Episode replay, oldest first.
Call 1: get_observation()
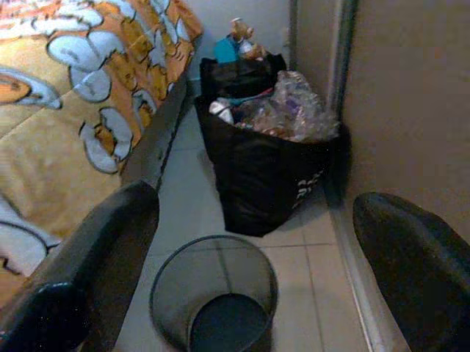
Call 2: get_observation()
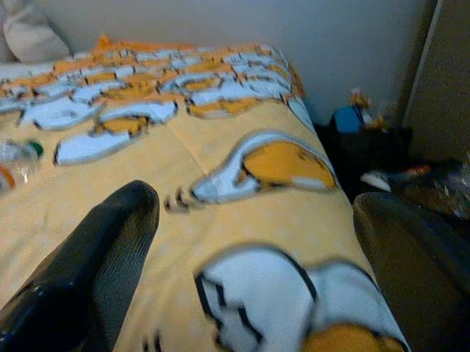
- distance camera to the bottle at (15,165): 39.4cm
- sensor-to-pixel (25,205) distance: 32.9cm
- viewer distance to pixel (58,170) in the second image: 38.3cm
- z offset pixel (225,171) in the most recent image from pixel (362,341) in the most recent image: 13.0cm
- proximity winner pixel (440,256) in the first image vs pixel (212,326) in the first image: Pixel (440,256) in the first image
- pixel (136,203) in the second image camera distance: 8.6cm
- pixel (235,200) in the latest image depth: 31.8cm
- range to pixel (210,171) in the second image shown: 36.5cm
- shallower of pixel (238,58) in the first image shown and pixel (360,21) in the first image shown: Pixel (360,21) in the first image shown
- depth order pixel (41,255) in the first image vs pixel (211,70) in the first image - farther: Pixel (211,70) in the first image
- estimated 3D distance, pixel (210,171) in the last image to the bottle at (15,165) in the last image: 26.4cm
